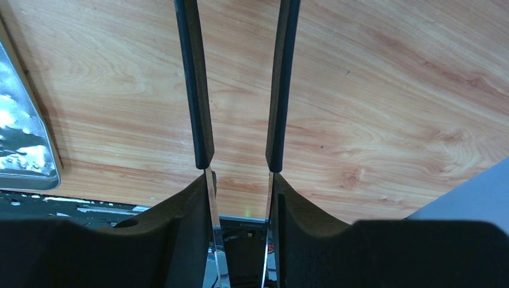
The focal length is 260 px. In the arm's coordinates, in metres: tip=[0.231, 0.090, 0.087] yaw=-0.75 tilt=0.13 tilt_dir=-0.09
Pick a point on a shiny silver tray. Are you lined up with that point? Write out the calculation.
Shiny silver tray: pixel (29, 159)
Spot straight below the gripper: (235, 101)
Offset right in the picture ≈ -0.181 m
Offset up in the picture ≈ -0.047 m
Picture right, in the arm's axes = (cos(yaw), sin(yaw)) = (cos(-0.75), sin(-0.75)) = (0.732, -0.682)
Picture up, in the arm's axes = (-sin(yaw), cos(yaw)) = (0.682, 0.732)
Move = offset right × picture right + offset up × picture up = -0.181 × (0.732, -0.682) + (-0.047) × (0.682, 0.732) = (-0.165, 0.089) m
Goal = tip + move = (0.231, 0.090) + (-0.165, 0.089) = (0.066, 0.179) m
Length of the move = √((-0.165)² + 0.089²) = 0.187 m
Lined up (within 0.02 m)? 0.187 ≥ 0.02, so no
